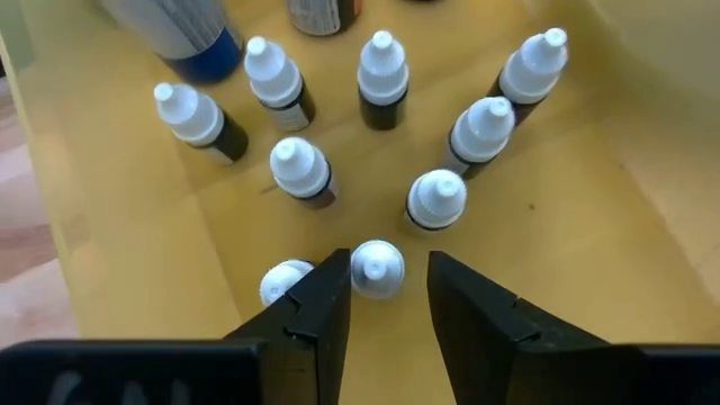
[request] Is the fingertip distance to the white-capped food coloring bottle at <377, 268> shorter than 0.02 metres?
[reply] yes
